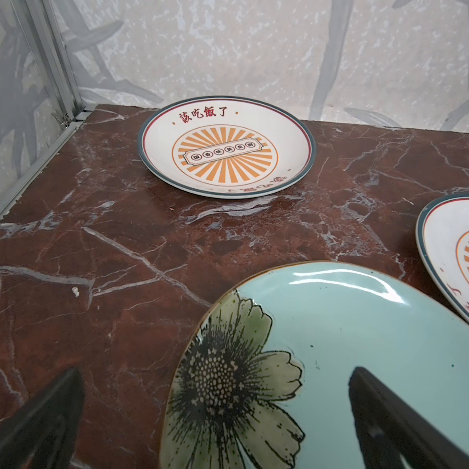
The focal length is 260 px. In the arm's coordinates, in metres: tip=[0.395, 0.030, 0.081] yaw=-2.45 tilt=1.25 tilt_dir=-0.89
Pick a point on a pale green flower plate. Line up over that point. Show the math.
Pale green flower plate: pixel (258, 407)
Going straight down, the gripper lands at: (216, 420)
Gap right in the image ~ 0.022 m
Gap up in the image ~ 0.006 m
Image right, in the arm's axes = (cos(yaw), sin(yaw)) = (cos(-2.45), sin(-2.45)) = (-0.770, -0.638)
Image up, in the arm's axes = (-sin(yaw), cos(yaw)) = (0.638, -0.770)
Move = gap right * image right + gap up * image up = 0.022 * (-0.770, -0.638) + 0.006 * (0.638, -0.770) = (-0.013, -0.019) m
Target = tip + move = (0.395, 0.030) + (-0.013, -0.019) = (0.382, 0.011) m
Length of the move = sqrt((-0.013)**2 + (-0.019)**2) = 0.023 m
Already lined up (within 0.02 m)? 0.023 >= 0.02, so no
